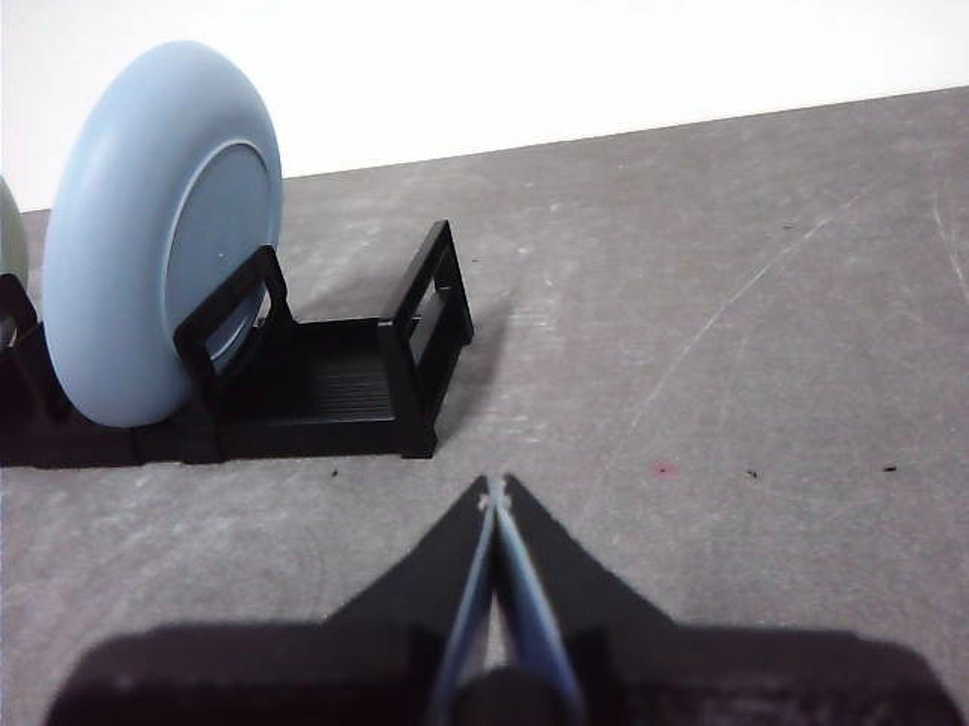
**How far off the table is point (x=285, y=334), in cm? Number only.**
1.9

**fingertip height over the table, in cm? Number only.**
12.2

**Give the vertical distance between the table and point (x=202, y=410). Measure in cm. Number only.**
3.2

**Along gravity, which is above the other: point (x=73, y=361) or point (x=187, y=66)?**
point (x=187, y=66)

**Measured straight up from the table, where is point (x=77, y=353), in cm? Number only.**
9.4

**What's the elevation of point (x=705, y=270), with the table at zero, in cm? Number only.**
0.0

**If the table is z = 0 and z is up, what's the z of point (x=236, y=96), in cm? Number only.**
16.4

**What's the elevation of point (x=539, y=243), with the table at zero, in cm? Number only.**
0.0

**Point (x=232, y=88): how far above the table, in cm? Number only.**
16.8

